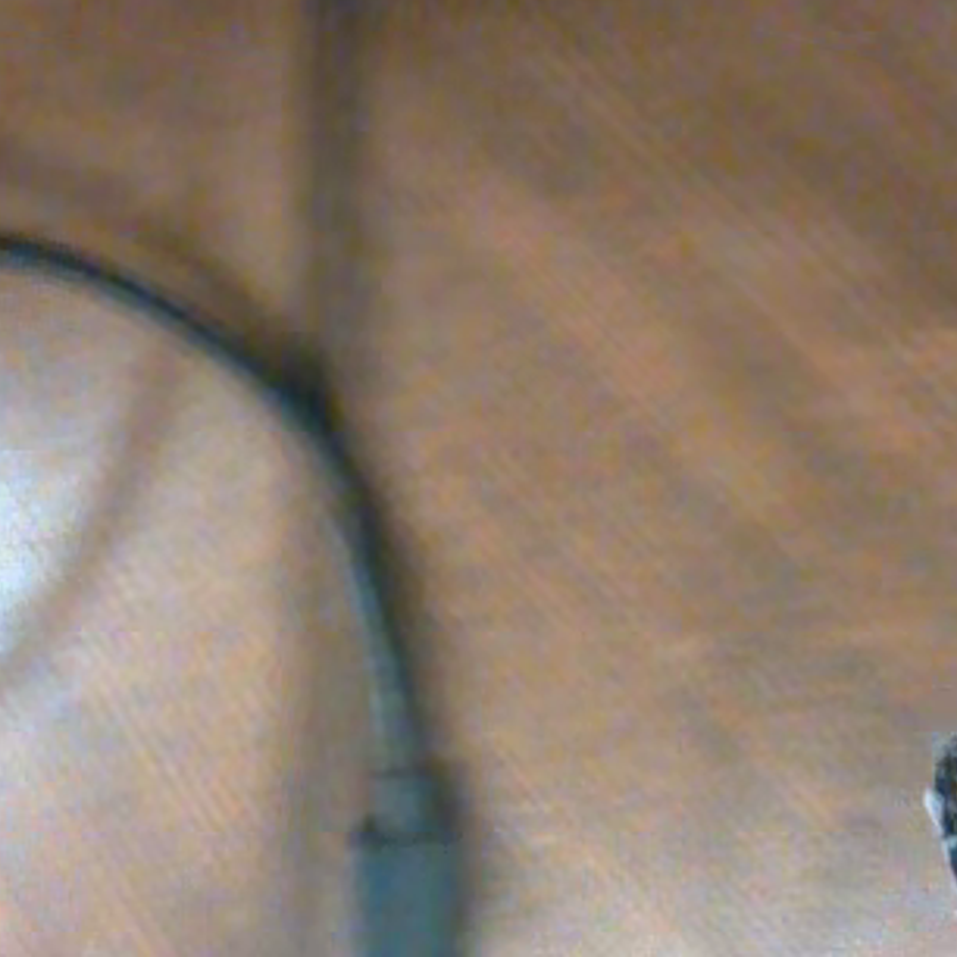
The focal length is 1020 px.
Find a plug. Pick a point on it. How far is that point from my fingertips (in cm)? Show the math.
Where the fingertips would meet: pixel (474, 755), depth ≈ 9.5 cm
Plug: pixel (408, 845), depth ≈ 16.1 cm
Ahead = object depth - fingertip depth = 16.1 - 9.5 = 6.6 cm
Right of the fingertips ≈ -1.1 cm
Down from the fingertips ≈ 3.8 cm
Straight-line distance = √(ahead² + right² + down²) = √(6.6² + (-1.1)² + 3.8²) = 7.7 cm
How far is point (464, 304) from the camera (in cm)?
16.2
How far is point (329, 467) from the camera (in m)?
0.164
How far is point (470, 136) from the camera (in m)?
0.162
